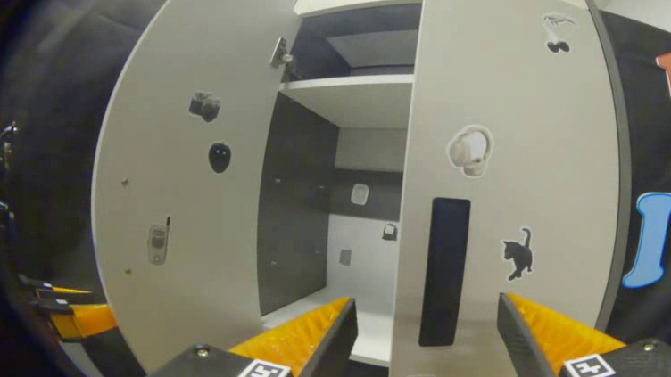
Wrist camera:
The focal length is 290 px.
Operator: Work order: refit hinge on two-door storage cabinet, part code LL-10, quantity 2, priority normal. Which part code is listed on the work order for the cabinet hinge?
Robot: LL-10
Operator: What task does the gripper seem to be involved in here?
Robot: Opening or closing a cabinet
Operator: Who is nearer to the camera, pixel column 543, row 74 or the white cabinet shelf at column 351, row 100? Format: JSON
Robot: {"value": "pixel column 543, row 74"}
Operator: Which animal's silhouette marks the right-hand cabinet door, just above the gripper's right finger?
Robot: Cat
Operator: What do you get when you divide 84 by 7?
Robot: Dividing 84 by 7 gives 12.
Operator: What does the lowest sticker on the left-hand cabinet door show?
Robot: A mobile phone with an antenna
